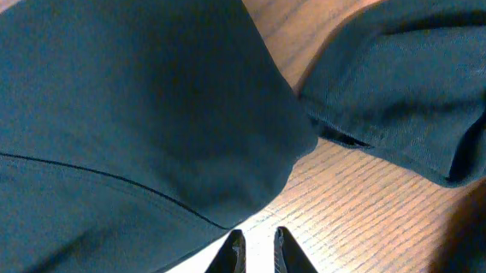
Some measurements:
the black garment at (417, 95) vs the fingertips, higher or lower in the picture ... higher
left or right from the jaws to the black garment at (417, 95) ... right
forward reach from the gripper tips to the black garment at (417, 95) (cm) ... 7.3
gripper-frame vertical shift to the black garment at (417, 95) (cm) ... 3.6 up
